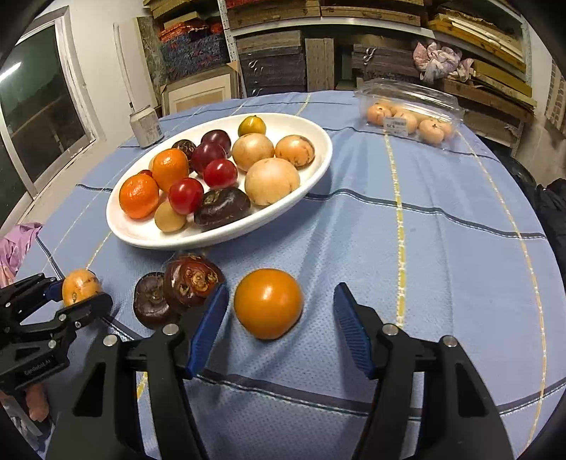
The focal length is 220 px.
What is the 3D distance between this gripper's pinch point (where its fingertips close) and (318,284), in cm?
2.6

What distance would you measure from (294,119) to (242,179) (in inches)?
4.59

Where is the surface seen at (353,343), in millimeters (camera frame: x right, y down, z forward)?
(31, 46, 79)

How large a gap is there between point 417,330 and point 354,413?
63mm

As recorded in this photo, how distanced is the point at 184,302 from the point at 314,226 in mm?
112

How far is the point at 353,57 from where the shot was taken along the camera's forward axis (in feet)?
2.72

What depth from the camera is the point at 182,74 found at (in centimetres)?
115.2

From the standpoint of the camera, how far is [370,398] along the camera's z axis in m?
0.09

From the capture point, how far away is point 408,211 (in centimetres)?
16.9

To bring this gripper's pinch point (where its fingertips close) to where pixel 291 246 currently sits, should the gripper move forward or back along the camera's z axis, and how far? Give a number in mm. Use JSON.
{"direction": "forward", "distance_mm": 34}

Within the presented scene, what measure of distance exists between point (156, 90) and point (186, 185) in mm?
1645

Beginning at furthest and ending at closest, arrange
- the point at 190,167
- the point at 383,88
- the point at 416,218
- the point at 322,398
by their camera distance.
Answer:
1. the point at 383,88
2. the point at 190,167
3. the point at 416,218
4. the point at 322,398

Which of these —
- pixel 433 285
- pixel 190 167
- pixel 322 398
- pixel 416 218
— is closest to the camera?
pixel 322 398

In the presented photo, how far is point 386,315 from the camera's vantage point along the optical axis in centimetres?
11.7

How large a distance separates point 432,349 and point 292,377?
7.6 centimetres

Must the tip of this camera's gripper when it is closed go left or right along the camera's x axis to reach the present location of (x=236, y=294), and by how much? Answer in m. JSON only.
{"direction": "left", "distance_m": 0.024}

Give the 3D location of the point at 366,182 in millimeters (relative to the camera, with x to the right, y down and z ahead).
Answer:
(87, -51, 202)

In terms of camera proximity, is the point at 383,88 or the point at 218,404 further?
the point at 383,88

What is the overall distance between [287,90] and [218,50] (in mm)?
557

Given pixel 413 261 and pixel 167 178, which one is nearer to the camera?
pixel 413 261

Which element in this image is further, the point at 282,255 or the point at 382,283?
the point at 282,255

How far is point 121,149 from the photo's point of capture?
436mm

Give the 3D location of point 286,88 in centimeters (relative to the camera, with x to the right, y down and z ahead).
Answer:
(3.8, -86.0, 109.1)

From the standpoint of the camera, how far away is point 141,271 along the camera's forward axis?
16.6 centimetres

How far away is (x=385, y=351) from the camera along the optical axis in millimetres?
62

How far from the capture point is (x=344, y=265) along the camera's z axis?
14.5cm

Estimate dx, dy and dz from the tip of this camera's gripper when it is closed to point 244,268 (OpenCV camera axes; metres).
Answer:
(-0.027, -0.011, 0.027)
